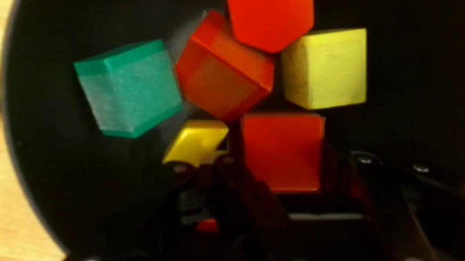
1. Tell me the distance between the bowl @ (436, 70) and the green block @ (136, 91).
~124 millimeters.
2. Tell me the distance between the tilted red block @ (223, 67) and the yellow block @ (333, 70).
~47 millimeters.
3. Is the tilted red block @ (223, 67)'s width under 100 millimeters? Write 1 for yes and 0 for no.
1
